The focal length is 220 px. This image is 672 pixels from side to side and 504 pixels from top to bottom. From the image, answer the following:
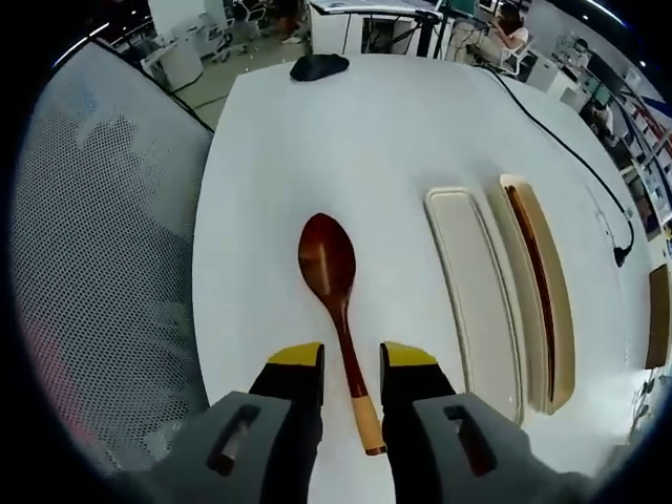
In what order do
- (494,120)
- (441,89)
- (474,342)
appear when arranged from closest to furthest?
(474,342), (494,120), (441,89)

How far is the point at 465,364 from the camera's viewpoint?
0.133 m

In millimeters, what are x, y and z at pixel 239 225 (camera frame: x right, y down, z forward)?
(-94, -17, 178)

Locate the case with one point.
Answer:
(546, 314)

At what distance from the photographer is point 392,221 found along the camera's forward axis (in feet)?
0.587

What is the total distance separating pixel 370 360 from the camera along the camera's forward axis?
0.451ft

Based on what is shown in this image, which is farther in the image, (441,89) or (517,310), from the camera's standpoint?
(441,89)

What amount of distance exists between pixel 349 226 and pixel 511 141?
0.283 meters

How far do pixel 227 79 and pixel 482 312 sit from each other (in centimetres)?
283.9

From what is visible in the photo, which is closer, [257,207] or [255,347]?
[255,347]

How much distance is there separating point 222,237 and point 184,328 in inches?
4.05

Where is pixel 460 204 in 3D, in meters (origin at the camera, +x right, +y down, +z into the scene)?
(0.104, -0.037, 0.186)

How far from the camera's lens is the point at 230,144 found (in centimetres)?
22.0

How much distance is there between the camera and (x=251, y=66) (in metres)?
1.920

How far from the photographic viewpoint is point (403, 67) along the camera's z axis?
1.012 ft

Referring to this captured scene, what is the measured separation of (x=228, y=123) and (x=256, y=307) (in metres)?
0.249

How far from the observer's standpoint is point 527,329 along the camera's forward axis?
0.137m

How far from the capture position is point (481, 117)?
252 millimetres
